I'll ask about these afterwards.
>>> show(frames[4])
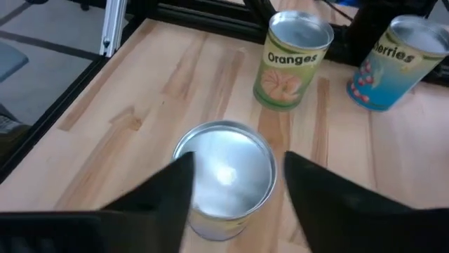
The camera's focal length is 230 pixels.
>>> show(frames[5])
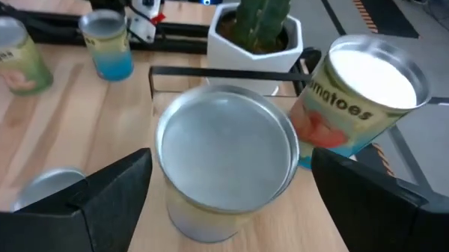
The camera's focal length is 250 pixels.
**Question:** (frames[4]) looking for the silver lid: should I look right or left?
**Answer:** Right

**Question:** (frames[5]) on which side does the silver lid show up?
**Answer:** Left

